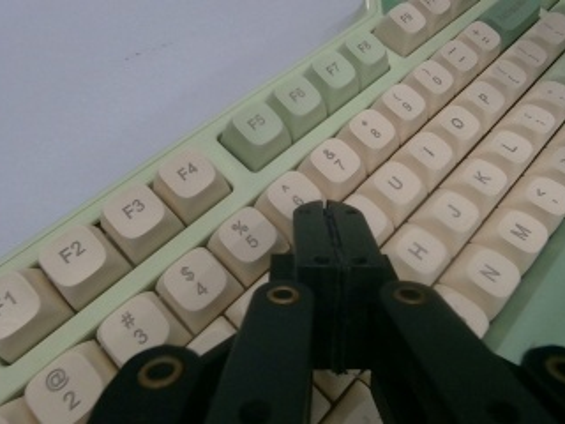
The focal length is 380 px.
**Question:** I want the depth gap: how far behind point (274, 110) is point (463, 27) (centimeters)? No need to be exact.
**Answer:** 4 cm.

**Question:** How far from point (173, 320) is point (463, 27) (centimeters)? No need to be exact.
**Answer:** 17 cm.

**Question:** From this vantage point, how far off is point (173, 320) (centimeters)? No need to be exact.
**Answer:** 10 cm.

**Question:** Guess how far point (380, 112) is from the lens. Report lengths in centimeters. No need to be exact.
**Answer:** 14 cm.

**Question:** Find the distance between point (262, 219) and the camera. Report lengths in centimeters. No need to be exact.
**Answer:** 11 cm.

